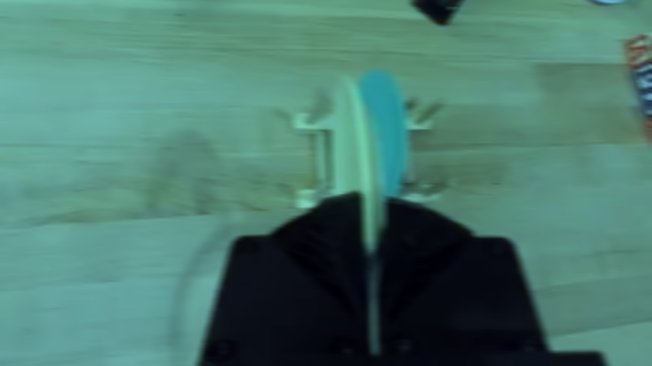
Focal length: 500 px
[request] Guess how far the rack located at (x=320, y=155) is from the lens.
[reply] In camera coordinates, the rack located at (x=320, y=155) has a depth of 438 mm.
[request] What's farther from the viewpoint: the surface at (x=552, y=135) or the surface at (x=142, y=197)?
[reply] Between the surface at (x=142, y=197) and the surface at (x=552, y=135), the one that lies farther from the camera is the surface at (x=552, y=135).
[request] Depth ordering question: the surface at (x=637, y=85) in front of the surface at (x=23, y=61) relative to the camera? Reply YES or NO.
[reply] NO.
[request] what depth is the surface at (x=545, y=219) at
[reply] In this image, the depth of the surface at (x=545, y=219) is roughly 480 mm.
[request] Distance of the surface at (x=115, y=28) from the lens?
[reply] The surface at (x=115, y=28) has a depth from the camera of 436 mm.
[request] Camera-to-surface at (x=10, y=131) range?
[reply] The range from the camera to the surface at (x=10, y=131) is 406 mm.
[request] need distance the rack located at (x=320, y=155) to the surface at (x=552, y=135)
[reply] The distance separating the rack located at (x=320, y=155) and the surface at (x=552, y=135) is roughly 245 mm.
